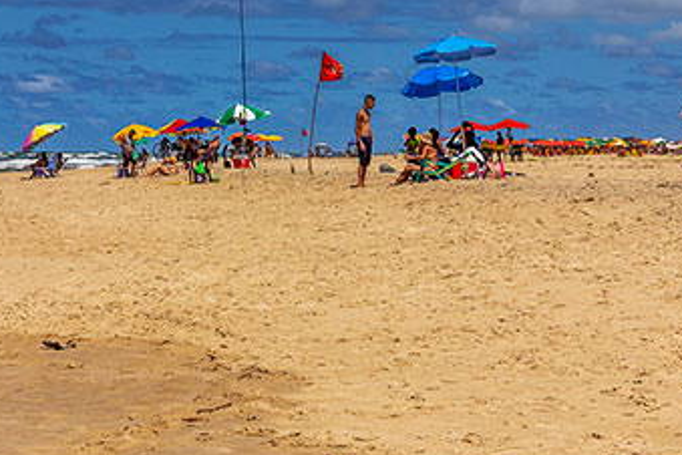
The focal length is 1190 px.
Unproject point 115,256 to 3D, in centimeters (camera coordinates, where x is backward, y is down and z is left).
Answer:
(-1818, 45, 347)

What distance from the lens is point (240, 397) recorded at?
9.73 metres

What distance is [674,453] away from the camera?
755 centimetres

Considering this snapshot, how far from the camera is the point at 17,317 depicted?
13829 millimetres

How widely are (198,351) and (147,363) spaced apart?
0.59 meters

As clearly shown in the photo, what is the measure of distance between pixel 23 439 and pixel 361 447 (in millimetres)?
2532

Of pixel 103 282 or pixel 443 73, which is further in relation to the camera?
pixel 443 73

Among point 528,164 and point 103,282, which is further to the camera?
point 528,164

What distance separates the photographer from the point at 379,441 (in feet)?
27.0

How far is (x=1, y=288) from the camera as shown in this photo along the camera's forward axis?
15709mm

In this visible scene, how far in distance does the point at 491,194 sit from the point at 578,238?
20.4ft

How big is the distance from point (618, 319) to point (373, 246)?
5.69 metres

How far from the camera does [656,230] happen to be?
616 inches

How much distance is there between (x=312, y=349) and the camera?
1130 centimetres

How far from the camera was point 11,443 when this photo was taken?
856 centimetres

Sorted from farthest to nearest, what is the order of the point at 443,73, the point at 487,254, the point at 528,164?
the point at 528,164, the point at 443,73, the point at 487,254

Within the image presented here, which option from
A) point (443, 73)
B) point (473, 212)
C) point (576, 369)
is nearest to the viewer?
point (576, 369)

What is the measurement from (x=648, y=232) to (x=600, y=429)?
7.85 metres

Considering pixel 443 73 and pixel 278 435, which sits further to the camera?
pixel 443 73

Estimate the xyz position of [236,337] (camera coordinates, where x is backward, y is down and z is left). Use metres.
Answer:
(-12.14, 1.12, 1.07)

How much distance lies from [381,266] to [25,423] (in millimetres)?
6612

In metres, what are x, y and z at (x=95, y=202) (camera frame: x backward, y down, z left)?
(-28.96, -0.62, 6.03)

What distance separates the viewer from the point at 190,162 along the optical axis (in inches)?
1410
